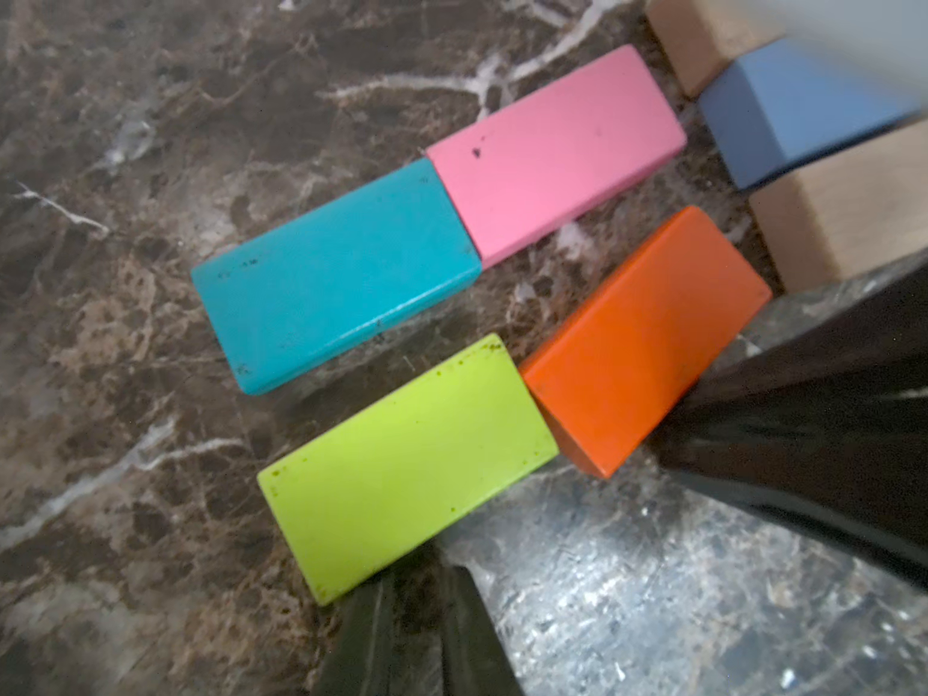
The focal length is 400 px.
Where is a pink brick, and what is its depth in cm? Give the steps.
Pixel: (554, 153)
Opposite edges: (455, 209), (663, 95)
Apparent span = √((663 − 455)² + (209 − 95)²) = 237 px
Actual span ≈ 6.1 cm
Distance from the camera = focal length × actual span / apparent span = 400 × 6.1 / 237 = 10.3 cm
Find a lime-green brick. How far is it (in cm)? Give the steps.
Pixel: (405, 462)
Opposite edges: (287, 541), (530, 396)
Apparent span = √((530 − 287)² + (541 − 396)²) = 283 px
Actual span ≈ 6.1 cm
Distance from the camera = focal length × actual span / apparent span = 400 × 6.1 / 283 = 8.6 cm
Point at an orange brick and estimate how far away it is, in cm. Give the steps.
Pixel: (643, 337)
Opposite edges: (552, 433), (737, 250)
Apparent span = √((737 − 552)² + (433 − 250)²) = 260 px
Actual span ≈ 6.2 cm
Distance from the camera = focal length × actual span / apparent span = 400 × 6.2 / 260 = 9.5 cm
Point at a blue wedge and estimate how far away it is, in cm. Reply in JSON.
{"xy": [798, 112], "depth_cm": 10.3}
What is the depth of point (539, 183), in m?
0.097
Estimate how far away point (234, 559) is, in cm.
9.8
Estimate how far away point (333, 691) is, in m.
0.061
